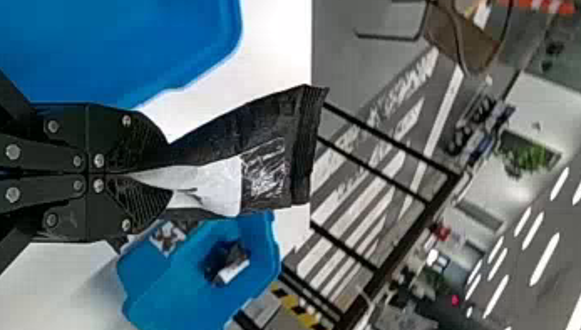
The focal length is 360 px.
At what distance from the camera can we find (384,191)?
506.5 centimetres

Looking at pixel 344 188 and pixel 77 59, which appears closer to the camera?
pixel 77 59

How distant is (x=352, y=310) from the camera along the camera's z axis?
1.398 meters

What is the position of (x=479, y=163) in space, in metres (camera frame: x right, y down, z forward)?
(4.077, -0.033, 7.840)

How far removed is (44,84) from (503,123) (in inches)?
353.13

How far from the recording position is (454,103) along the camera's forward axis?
19.133ft

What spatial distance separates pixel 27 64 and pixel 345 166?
10.481 ft

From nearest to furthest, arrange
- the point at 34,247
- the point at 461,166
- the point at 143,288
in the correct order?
the point at 34,247, the point at 143,288, the point at 461,166

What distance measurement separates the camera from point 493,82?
7.812 meters

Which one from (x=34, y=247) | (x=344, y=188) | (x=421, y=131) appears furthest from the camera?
(x=421, y=131)

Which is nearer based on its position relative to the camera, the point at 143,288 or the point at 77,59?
the point at 77,59

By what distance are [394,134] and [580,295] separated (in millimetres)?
3187

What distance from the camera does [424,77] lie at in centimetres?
385.2

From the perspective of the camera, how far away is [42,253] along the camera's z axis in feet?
1.184

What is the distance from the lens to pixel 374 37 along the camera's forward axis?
2152mm

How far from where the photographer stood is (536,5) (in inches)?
154.12

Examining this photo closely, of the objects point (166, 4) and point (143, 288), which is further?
point (143, 288)

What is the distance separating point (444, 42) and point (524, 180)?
799.9 centimetres

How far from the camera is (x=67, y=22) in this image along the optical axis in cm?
27.1

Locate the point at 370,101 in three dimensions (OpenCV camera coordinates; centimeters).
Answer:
(65.9, -52.2, 299.9)

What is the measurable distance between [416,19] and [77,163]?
3.125 metres

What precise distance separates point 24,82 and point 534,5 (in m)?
4.900

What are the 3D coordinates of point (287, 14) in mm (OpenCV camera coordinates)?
(-4, -194, 468)
